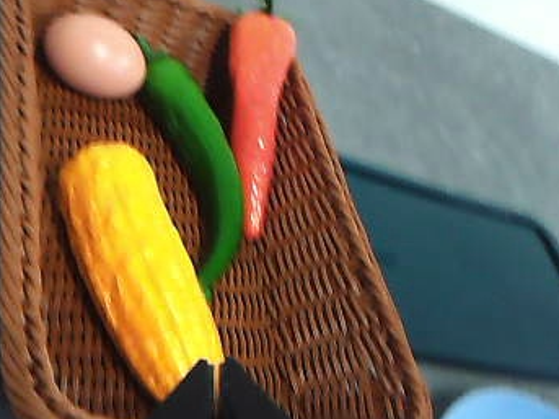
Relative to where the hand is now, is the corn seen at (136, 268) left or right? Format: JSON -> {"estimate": "left"}
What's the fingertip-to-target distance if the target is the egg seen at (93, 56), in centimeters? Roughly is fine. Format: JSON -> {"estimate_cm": 31}
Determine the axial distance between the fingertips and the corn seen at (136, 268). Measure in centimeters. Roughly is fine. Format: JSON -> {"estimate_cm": 17}
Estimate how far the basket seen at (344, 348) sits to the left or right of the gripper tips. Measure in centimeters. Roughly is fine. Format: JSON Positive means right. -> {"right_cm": 6}
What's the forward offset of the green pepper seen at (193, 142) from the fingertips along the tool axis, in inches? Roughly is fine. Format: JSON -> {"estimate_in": 12}
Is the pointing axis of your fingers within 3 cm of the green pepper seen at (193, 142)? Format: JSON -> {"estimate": false}
